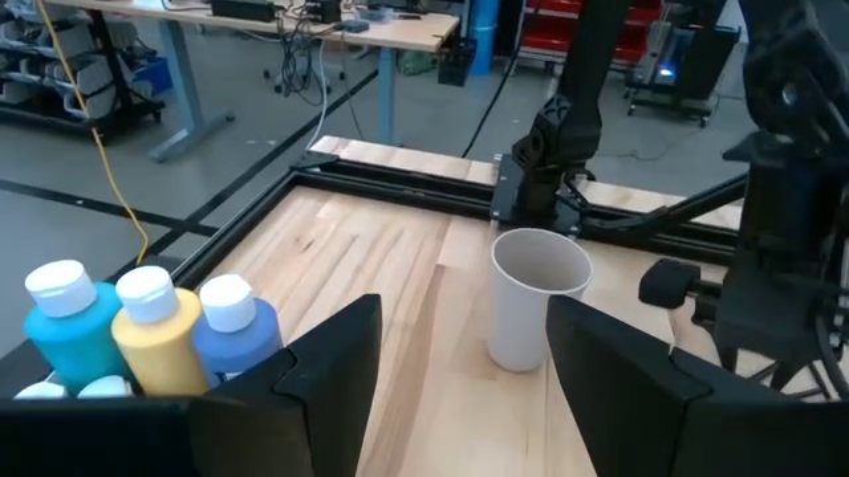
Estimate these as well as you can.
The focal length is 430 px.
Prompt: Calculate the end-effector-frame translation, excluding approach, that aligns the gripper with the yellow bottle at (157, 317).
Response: left 16.9 centimetres, down 7.1 centimetres

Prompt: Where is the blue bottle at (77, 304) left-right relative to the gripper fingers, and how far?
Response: left 21.6 centimetres

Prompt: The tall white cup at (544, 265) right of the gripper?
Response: yes

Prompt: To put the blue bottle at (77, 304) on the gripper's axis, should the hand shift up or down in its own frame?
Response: down

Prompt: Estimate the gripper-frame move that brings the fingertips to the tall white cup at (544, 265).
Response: right 9.7 centimetres, down 10.1 centimetres, forward 27.1 centimetres

